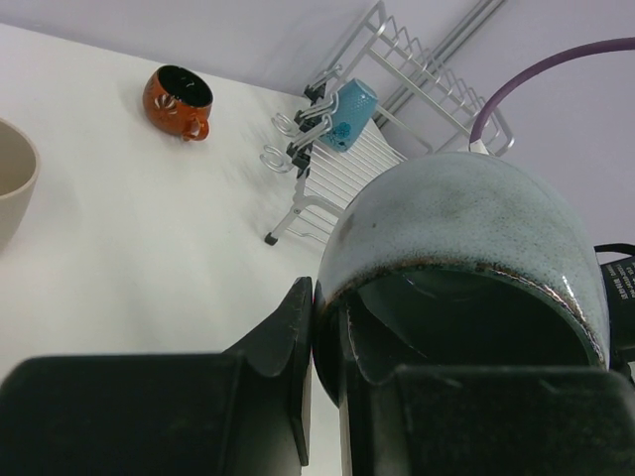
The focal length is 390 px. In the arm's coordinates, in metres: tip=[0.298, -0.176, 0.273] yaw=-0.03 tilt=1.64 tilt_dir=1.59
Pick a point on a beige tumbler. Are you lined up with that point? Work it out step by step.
Beige tumbler: pixel (18, 154)
Going straight down, the gripper lands at: (325, 288)
Gap right in the picture ≈ -0.164 m
Gap up in the picture ≈ 0.144 m
Picture right, in the arm's axes = (cos(yaw), sin(yaw)) = (cos(-0.03), sin(-0.03)) = (1.000, -0.030)
Picture up, in the arm's axes = (-sin(yaw), cos(yaw)) = (0.030, 1.000)
Move = gap right × picture right + gap up × picture up = -0.164 × (1.000, -0.030) + 0.144 × (0.030, 1.000) = (-0.160, 0.149) m
New position = tip + move = (0.298, -0.176) + (-0.160, 0.149) = (0.138, -0.027) m
Length of the move = √((-0.160)² + 0.149²) = 0.219 m
Lined up (within 0.02 m)? 0.219 ≥ 0.02, so no
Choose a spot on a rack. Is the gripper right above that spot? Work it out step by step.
Rack: pixel (316, 203)
Going straight down, the gripper lands at: (325, 288)
Gap right in the picture ≈ 0.092 m, after correcting for the viewing angle (in raw pixels, the point is left of the landing spot)
Gap up in the picture ≈ 0.265 m
Picture right, in the arm's axes = (cos(yaw), sin(yaw)) = (cos(-0.03), sin(-0.03)) = (1.000, -0.030)
Picture up, in the arm's axes = (-sin(yaw), cos(yaw)) = (0.030, 1.000)
Move = gap right × picture right + gap up × picture up = 0.092 × (1.000, -0.030) + 0.265 × (0.030, 1.000) = (0.100, 0.262) m
New position = tip + move = (0.298, -0.176) + (0.100, 0.262) = (0.398, 0.086) m
Length of the move = √(0.100² + 0.262²) = 0.280 m
Lined up (within 0.02 m)? 0.280 ≥ 0.02, so no
